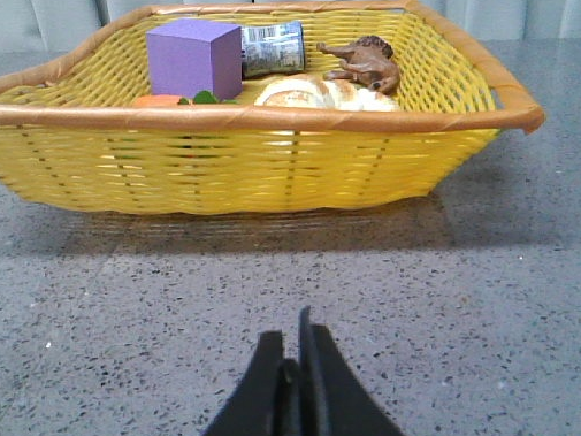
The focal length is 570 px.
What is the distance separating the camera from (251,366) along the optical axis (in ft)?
0.315

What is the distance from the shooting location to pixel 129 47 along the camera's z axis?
510 mm

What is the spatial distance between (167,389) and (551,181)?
265mm

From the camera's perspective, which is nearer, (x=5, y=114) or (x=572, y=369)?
(x=572, y=369)

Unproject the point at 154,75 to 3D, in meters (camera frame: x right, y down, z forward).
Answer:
(-0.114, -0.120, 0.476)

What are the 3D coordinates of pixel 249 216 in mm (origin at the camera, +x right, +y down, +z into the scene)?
(-24, -1, 325)

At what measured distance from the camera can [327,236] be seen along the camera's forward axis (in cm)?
30.3

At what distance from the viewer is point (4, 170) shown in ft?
0.899

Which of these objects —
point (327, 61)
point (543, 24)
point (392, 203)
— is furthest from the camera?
point (543, 24)

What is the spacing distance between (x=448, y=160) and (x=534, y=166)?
13.8 cm

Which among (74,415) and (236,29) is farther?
(236,29)

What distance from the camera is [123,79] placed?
1.557 ft

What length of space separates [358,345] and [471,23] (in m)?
0.594

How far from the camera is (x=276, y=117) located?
241 millimetres

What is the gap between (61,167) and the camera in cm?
26.8

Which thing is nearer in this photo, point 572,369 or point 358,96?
point 572,369

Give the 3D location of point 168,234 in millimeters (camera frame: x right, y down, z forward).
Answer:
(-67, 9, 312)

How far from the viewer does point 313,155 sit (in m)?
0.258

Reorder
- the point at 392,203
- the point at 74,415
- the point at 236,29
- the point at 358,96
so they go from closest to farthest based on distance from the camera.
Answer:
the point at 74,415, the point at 392,203, the point at 358,96, the point at 236,29

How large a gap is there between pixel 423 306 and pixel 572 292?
0.067 m

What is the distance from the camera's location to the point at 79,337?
9.42 inches

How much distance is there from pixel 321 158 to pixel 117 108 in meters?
0.092

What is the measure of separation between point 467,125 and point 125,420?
17.7 centimetres
